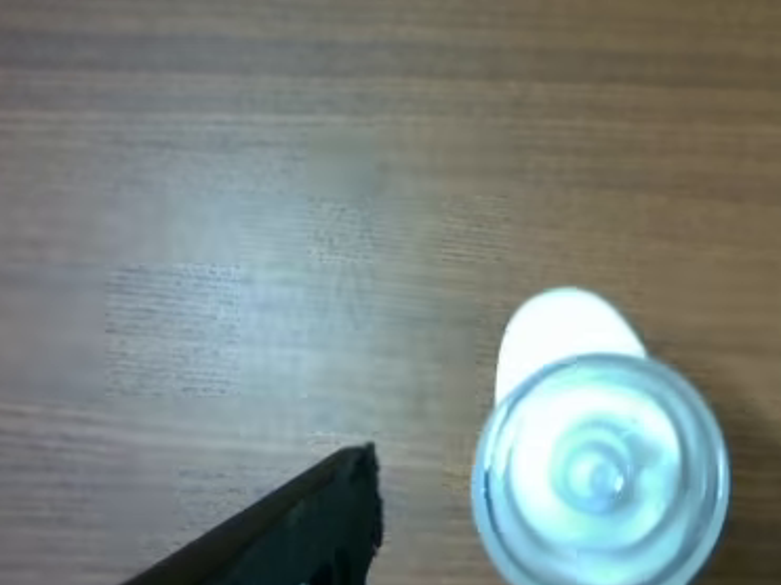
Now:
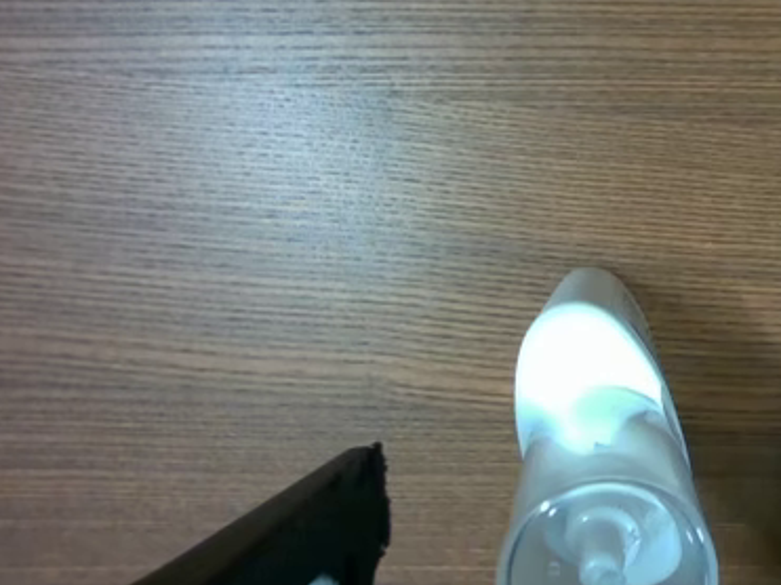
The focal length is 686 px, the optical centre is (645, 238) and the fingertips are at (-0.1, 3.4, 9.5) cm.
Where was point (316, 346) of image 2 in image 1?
[277, 422]
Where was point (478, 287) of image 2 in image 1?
[457, 359]
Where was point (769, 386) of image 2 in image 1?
[765, 469]
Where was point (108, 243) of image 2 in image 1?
[70, 306]
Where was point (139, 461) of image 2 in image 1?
[48, 560]
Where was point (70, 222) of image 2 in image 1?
[35, 285]
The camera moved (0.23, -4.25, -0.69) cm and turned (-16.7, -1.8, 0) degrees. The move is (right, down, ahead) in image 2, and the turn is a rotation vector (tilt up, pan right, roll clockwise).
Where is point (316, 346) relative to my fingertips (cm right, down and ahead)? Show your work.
Same point in image 1: (277, 422)
Lens distortion: small
Without the rotation = (277, 422) rotated by (16.7, 1.8, 0) degrees = (316, 217)
Disparity in y = 217 - 346 = -129 px
Pixels from centre = 217 - 238 = -21 px
Depth = (focal length * move down - pixels from centre * move ahead) / disparity = (686 * (-4.25) - (-21) * (-0.69)) / (-129) = (-2915.5 - 14.49) / (-129) = -2929.99 / (-129) = 22.7 cm
Right of the camera = (x - centre x) * depth / focal length = (316 - 645) * 22.7 / 686 = -10.9 cm
Down from the camera = (y - centre y) * depth / focal length = (346 - 238) * 22.7 / 686 = 3.6 cm
Offset = (right, down, depth) - fingertips = (-10.9, 3.6, 22.7) - (-0.1, 3.4, 9.5) = (-10.8, 0.2, 13.2) cm
Between the fingers? no
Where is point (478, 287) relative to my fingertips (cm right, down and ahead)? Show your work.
Same point in image 1: (457, 359)
Lens distortion: small
Without the rotation = (457, 359) rotated by (16.7, 1.8, 0) degrees = (482, 157)
Disparity in y = 157 - 287 = -130 px
Pixels from centre = 157 - 238 = -81 px
Depth = (focal length * move down - pixels from centre * move ahead) / disparity = (686 * (-4.25) - (-81) * (-0.69)) / (-130) = (-2915.5 - 55.89) / (-130) = -2971.39 / (-130) = 22.9 cm
Right of the camera = (x - centre x) * depth / focal length = (478 - 645) * 22.9 / 686 = -5.6 cm
Down from the camera = (y - centre y) * depth / focal length = (287 - 238) * 22.9 / 686 = 1.6 cm
Offset = (right, down, depth) - fingertips = (-5.6, 1.6, 22.9) - (-0.1, 3.4, 9.5) = (-5.5, -1.8, 13.4) cm
Between the fingers? no
